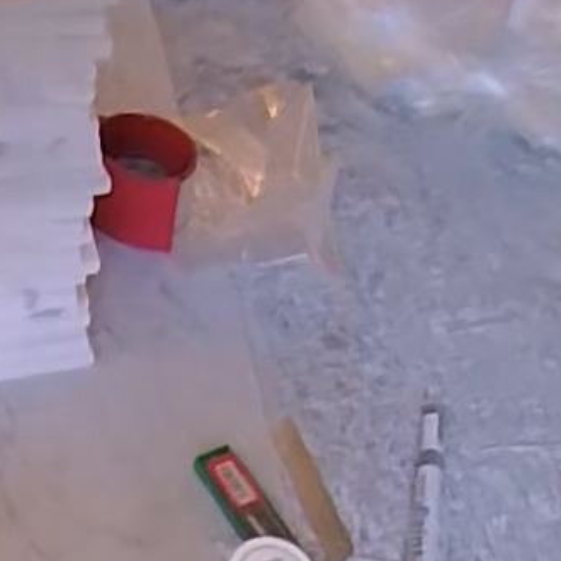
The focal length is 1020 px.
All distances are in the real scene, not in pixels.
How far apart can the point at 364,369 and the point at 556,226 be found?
249mm

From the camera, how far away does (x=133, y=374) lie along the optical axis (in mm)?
647

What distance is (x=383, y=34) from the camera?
0.947m

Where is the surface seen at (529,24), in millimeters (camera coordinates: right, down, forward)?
(220, -227, 918)

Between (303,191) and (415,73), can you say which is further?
(415,73)

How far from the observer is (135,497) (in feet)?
1.884

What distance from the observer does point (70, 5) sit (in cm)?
47.5

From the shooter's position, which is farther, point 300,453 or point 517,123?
point 517,123

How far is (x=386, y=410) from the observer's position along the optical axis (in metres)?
0.673

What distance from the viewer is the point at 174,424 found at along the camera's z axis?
0.612m

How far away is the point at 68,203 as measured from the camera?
0.565 m

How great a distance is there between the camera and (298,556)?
331mm

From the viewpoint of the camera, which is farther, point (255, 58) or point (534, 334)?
point (255, 58)

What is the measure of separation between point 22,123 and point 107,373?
19.2cm

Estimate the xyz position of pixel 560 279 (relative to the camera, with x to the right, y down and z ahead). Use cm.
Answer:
(21.1, -0.1, 79.6)

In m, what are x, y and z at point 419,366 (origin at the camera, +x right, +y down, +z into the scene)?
(0.093, 0.058, 0.705)

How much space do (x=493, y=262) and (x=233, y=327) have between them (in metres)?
0.222

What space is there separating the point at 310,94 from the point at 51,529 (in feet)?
1.591

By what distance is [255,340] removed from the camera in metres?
0.695

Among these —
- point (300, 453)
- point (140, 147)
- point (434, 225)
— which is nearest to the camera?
point (300, 453)

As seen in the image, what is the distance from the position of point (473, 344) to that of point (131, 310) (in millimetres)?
239

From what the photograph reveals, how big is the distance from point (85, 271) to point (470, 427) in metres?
0.268

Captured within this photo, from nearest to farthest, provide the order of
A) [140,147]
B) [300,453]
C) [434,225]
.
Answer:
1. [300,453]
2. [140,147]
3. [434,225]
